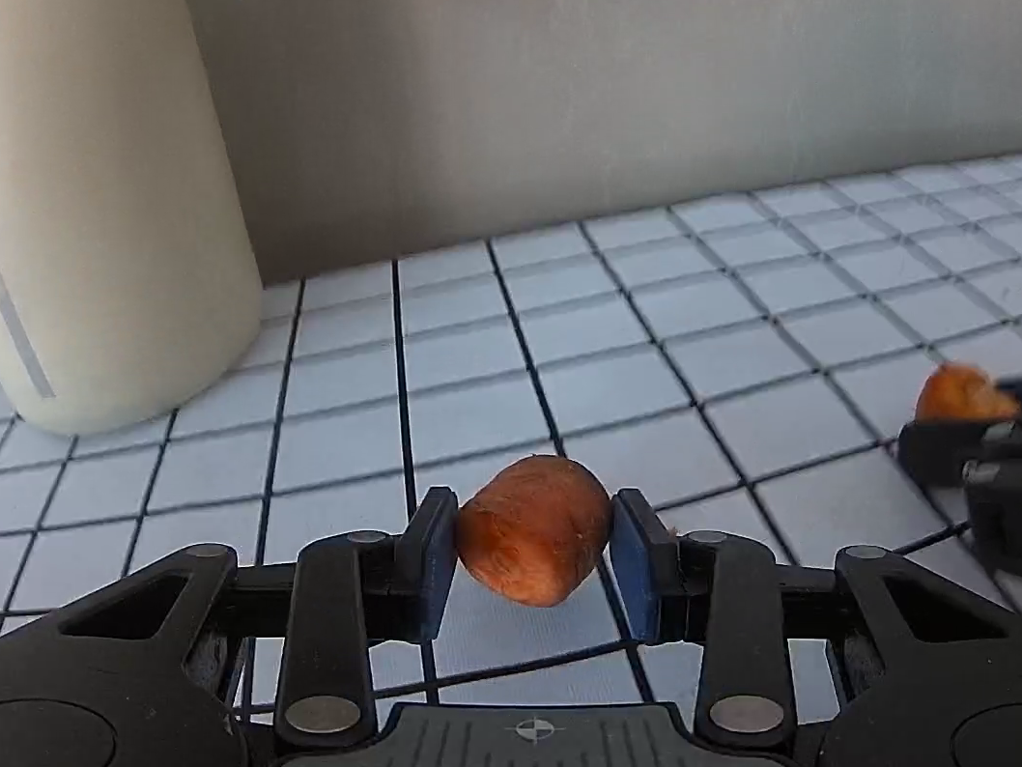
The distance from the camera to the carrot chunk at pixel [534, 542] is 5.2 in.
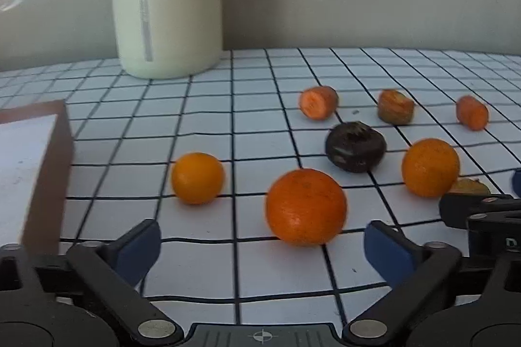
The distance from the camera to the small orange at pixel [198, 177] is 8.2 in.
